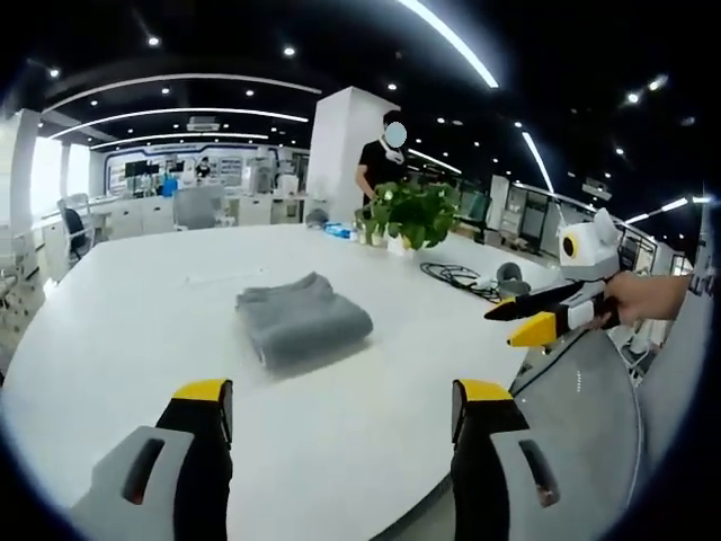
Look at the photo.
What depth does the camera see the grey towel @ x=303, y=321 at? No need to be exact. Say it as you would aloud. thirty-five centimetres
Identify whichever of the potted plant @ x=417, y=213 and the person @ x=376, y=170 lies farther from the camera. the person
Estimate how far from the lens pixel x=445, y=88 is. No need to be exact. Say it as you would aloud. two hundred fifty-eight centimetres
